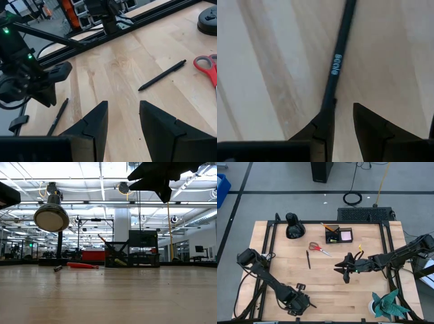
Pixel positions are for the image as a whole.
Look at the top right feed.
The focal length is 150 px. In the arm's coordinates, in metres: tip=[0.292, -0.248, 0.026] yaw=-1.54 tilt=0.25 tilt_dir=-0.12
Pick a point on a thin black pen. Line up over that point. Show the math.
Thin black pen: at (339, 58)
Where the gripper would land: (338, 99)
Offset right in the image: about -0.001 m
Offset up in the image: about 0.038 m
Image right, in the arm's axes = (cos(yaw), sin(yaw)) = (cos(-1.54), sin(-1.54)) = (0.031, -1.000)
Image up, in the arm's axes = (-sin(yaw), cos(yaw)) = (1.000, 0.031)
Move = offset right * image right + offset up * image up = -0.001 * (0.031, -1.000) + 0.038 * (1.000, 0.031) = (0.038, 0.002) m
Goal = tip + move = (0.292, -0.248) + (0.038, 0.002) = (0.330, -0.246) m
Distance to move = sqrt(0.038^2 + 0.002^2) = 0.038 m
Already lined up (within 0.02 m)? 0.038 >= 0.02, so no
